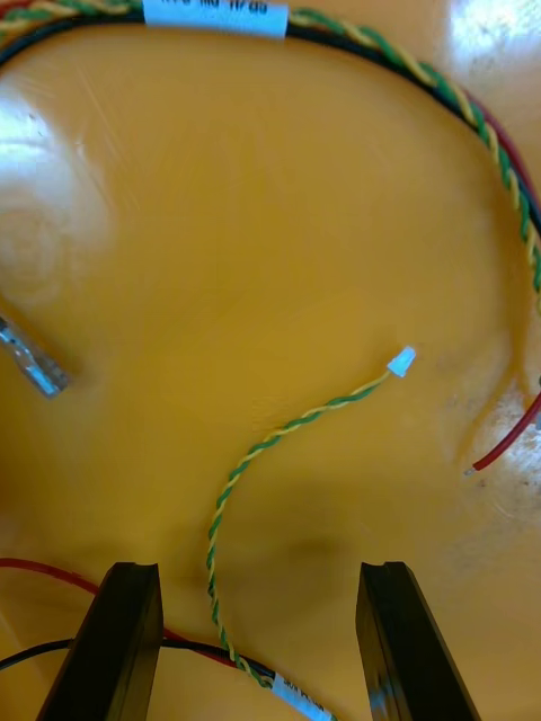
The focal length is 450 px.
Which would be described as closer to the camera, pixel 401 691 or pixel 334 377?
pixel 401 691

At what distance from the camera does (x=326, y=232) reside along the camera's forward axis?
8.7 centimetres

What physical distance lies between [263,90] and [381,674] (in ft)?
0.357

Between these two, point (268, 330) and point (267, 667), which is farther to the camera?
point (267, 667)

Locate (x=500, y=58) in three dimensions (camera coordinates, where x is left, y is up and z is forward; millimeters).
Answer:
(-42, 53, 77)

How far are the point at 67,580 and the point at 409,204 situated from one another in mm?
123

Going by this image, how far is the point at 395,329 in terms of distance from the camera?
0.307 ft

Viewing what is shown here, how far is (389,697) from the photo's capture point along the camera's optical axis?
78mm

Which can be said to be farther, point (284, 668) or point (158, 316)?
point (284, 668)

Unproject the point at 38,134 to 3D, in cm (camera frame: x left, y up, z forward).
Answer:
(4.0, 4.1, 7.9)

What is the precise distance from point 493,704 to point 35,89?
20.0cm

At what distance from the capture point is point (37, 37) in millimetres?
73

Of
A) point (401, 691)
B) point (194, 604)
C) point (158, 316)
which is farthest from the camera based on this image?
point (194, 604)

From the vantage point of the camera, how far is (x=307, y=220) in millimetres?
86

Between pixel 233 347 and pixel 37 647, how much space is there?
0.346 ft

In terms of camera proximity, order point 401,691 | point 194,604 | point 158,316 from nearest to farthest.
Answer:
point 401,691, point 158,316, point 194,604

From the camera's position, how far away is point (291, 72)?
7.7 cm

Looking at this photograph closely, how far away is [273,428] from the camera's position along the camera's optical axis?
10.1 centimetres

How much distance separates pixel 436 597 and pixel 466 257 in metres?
0.092

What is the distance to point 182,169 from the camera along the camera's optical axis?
0.082 meters

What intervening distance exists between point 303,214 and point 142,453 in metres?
0.063

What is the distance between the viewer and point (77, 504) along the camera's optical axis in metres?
0.108

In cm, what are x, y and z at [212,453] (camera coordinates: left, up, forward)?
(1.1, -2.2, 10.3)
